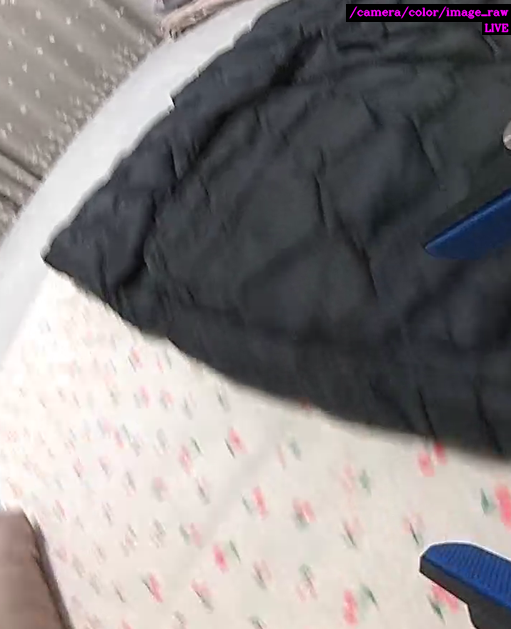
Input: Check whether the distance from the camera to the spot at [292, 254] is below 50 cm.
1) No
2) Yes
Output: 2
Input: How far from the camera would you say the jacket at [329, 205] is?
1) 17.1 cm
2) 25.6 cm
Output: 2
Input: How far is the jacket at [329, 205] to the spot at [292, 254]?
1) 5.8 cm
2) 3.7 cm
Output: 2
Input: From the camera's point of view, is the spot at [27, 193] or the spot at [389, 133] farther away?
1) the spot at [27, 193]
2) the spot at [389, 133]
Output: 1
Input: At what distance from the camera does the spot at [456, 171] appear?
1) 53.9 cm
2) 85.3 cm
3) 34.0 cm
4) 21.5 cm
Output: 4
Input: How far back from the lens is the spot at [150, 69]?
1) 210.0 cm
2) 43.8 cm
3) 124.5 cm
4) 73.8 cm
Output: 3
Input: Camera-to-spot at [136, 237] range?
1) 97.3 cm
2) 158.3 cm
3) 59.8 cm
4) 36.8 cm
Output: 4
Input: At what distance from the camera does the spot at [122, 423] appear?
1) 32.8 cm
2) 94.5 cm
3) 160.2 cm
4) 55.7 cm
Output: 1
